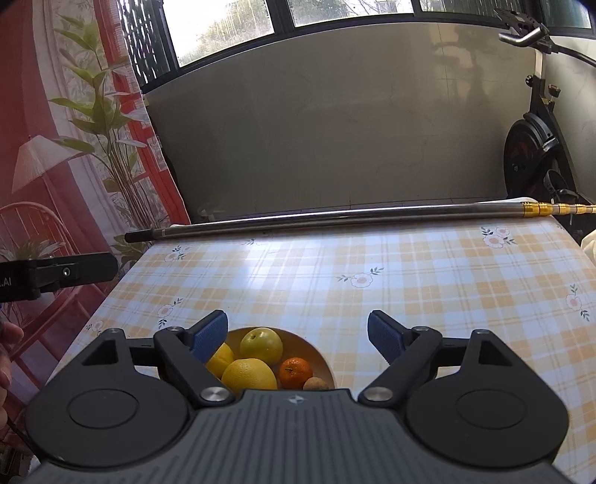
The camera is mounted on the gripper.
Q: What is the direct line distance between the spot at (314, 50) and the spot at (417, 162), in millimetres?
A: about 779 mm
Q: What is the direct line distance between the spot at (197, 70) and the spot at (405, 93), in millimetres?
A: about 1117 mm
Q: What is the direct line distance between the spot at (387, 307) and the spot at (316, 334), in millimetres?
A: about 95 mm
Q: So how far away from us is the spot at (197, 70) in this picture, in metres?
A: about 1.267 m
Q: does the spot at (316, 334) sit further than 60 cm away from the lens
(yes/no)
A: no
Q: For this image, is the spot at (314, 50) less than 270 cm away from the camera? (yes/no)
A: yes
